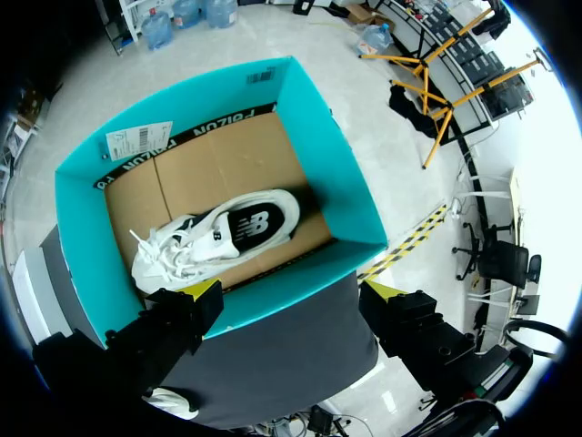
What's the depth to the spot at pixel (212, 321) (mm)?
87 millimetres
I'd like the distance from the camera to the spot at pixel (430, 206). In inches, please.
56.8 inches
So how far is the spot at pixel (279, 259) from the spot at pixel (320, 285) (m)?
0.146 metres
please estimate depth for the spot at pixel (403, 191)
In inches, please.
53.8 inches
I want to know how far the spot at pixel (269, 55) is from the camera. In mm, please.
1206 millimetres
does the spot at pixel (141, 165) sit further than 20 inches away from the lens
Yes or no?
no
